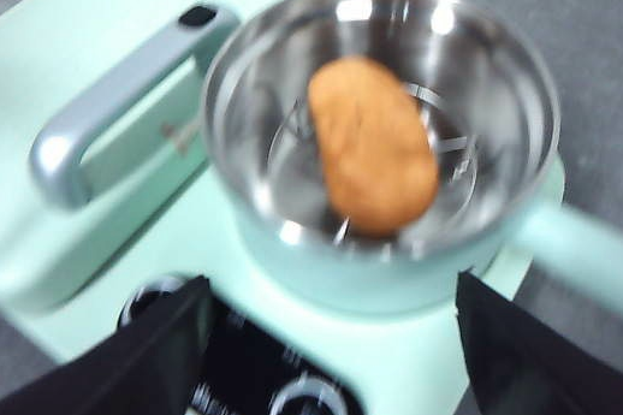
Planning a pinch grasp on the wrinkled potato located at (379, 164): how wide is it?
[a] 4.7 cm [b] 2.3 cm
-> a
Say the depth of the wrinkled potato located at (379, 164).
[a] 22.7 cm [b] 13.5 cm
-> a
